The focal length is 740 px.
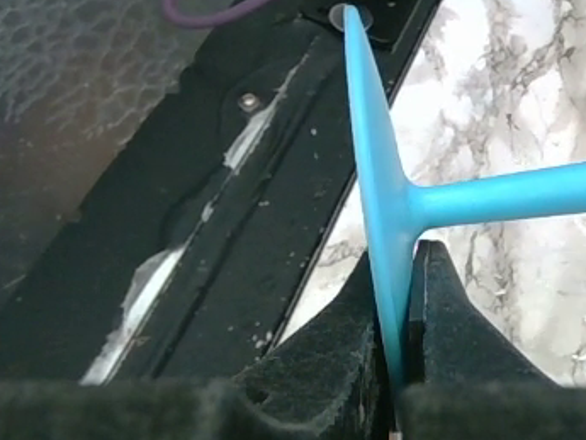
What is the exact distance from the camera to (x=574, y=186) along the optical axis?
0.125m

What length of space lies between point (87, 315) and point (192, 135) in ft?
0.395

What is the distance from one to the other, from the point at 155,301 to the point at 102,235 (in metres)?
0.049

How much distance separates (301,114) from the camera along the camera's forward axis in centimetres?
45.9

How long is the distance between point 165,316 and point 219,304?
0.086 feet

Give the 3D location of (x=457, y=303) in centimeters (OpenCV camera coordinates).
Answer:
(2.4, 1.2, 10.5)

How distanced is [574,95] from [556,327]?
0.588ft

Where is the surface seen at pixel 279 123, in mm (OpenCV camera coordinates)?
(-7, -59, 455)

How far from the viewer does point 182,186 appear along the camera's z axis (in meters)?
0.428

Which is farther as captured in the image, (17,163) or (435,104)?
(435,104)

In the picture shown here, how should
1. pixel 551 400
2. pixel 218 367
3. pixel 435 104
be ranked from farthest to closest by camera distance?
pixel 435 104 > pixel 218 367 > pixel 551 400

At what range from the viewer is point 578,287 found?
396 millimetres

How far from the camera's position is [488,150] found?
0.449 m

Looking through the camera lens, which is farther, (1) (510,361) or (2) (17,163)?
(2) (17,163)

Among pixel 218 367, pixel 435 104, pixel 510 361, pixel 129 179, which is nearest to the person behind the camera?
pixel 510 361

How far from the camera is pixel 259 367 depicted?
0.292ft

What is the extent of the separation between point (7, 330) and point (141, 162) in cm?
11.1

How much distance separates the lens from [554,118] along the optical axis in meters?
0.467

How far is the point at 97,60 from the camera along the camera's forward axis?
47.8cm

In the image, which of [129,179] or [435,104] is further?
[435,104]

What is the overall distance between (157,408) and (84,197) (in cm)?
40.0

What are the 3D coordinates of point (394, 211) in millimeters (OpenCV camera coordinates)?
(16, -1, 117)

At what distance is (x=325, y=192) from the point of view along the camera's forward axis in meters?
0.429
